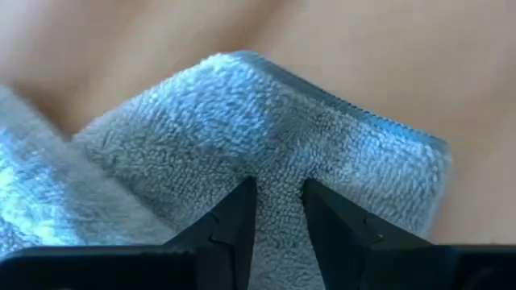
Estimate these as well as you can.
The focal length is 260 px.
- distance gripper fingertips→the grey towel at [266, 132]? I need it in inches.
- About 1.1 in
